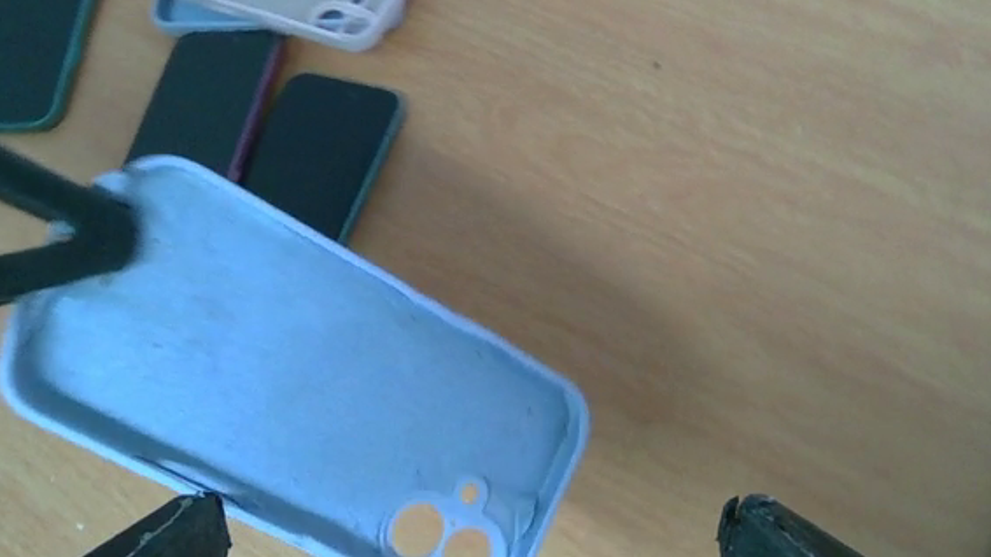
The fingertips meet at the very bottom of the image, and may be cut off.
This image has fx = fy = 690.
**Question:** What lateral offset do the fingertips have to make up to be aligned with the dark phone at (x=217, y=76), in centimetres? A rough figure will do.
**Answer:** Left 14 centimetres

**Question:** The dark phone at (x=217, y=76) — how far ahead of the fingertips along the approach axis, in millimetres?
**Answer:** About 319 millimetres

